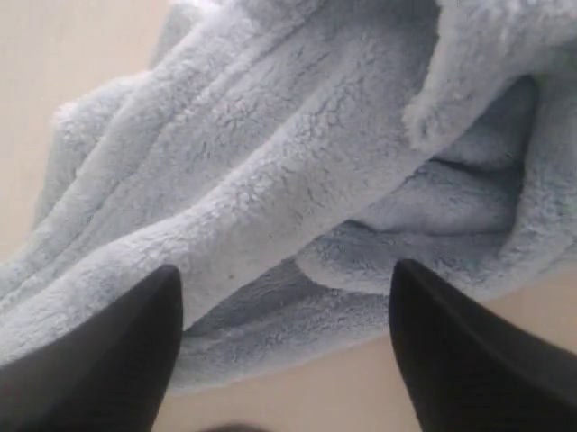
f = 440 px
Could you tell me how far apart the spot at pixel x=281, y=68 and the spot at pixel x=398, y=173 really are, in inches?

1.9 in

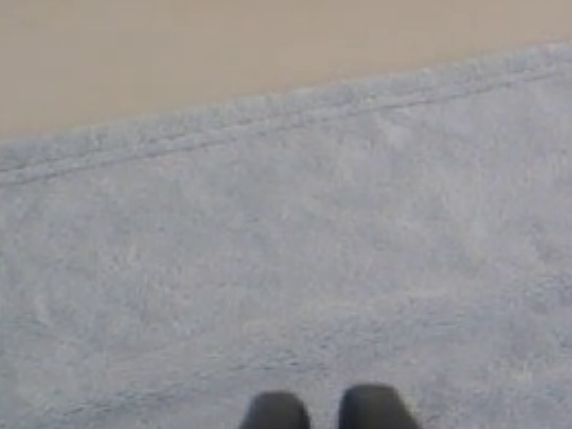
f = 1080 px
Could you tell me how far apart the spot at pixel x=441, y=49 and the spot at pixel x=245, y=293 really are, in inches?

8.4 in

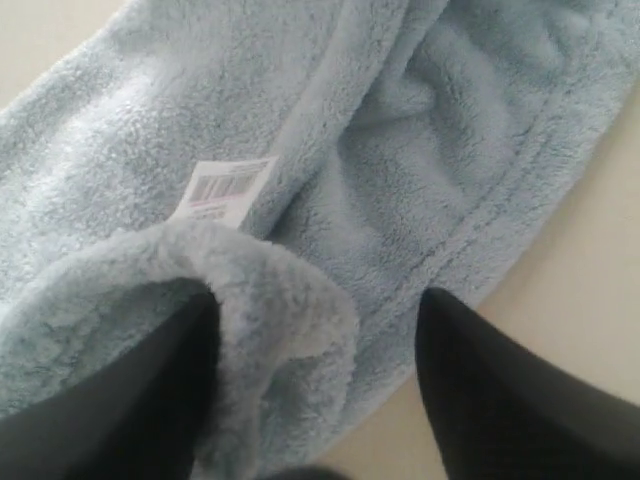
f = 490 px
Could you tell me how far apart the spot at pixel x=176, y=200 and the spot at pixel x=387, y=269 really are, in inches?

3.1 in

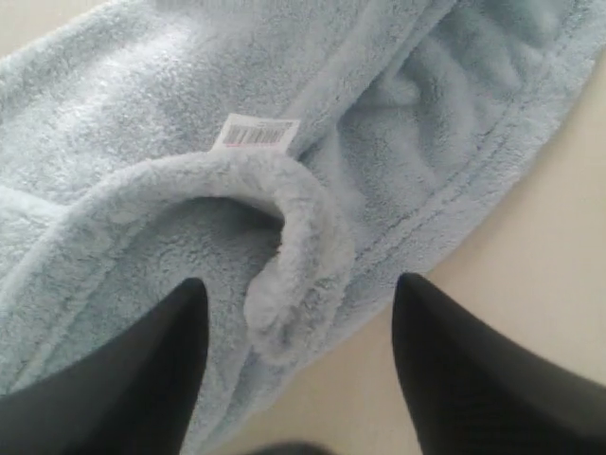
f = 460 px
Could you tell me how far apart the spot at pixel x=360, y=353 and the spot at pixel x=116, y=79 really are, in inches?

6.0 in

